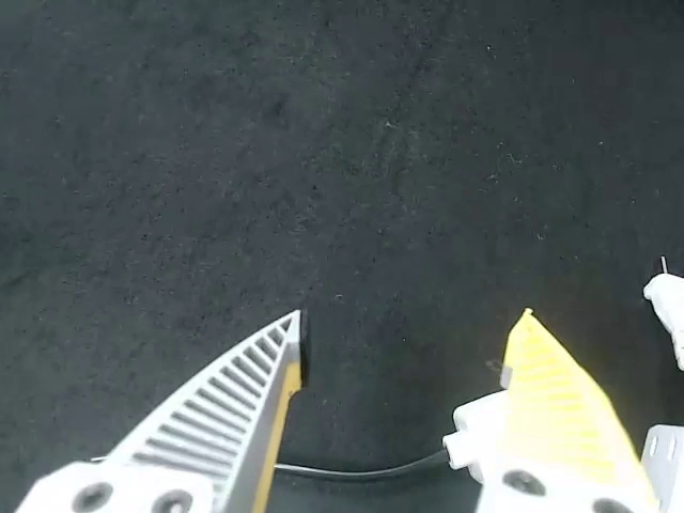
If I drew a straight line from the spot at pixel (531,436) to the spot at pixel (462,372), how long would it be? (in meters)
~0.119 m.
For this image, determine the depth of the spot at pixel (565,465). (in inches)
~2.9 in.
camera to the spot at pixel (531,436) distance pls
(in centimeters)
~8.0 cm.
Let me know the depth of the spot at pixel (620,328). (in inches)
~8.0 in.
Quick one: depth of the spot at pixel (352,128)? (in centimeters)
~22.4 cm.
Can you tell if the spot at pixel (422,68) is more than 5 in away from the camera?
Yes.
